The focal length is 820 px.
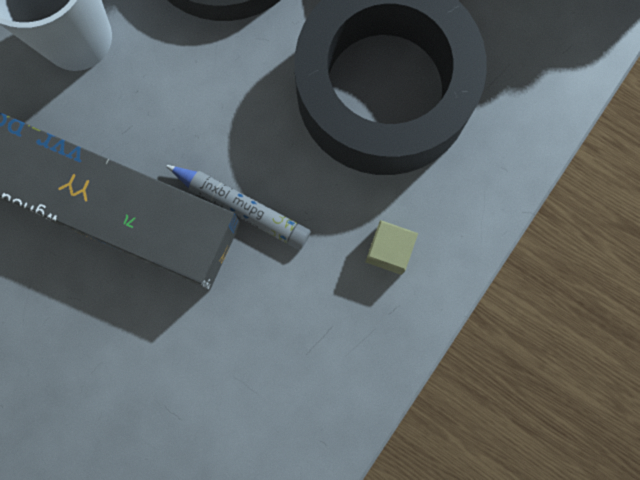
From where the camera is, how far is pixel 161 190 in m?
0.49

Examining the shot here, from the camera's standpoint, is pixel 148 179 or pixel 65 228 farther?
pixel 65 228

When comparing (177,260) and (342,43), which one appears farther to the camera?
(342,43)

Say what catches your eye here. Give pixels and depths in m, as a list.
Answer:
- block (391, 247): 0.498 m
- marker (243, 207): 0.513 m

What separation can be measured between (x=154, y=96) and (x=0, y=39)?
11.1 cm

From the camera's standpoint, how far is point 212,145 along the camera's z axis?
0.53 metres

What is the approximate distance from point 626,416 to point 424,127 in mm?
1031

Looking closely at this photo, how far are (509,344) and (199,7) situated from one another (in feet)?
3.21

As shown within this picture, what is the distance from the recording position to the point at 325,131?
48.5 cm

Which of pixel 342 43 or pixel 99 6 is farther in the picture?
pixel 342 43

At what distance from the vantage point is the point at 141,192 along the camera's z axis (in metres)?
0.49

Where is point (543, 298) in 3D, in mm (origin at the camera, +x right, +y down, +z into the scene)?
(376, 98, 1375)

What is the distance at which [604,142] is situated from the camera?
1.42 meters

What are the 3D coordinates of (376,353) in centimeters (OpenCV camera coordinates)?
(3.5, 7.1, 51.3)

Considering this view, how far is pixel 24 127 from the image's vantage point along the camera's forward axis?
0.50 metres

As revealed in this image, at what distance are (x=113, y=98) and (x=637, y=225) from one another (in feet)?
3.59

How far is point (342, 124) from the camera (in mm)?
486

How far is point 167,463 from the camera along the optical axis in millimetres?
503
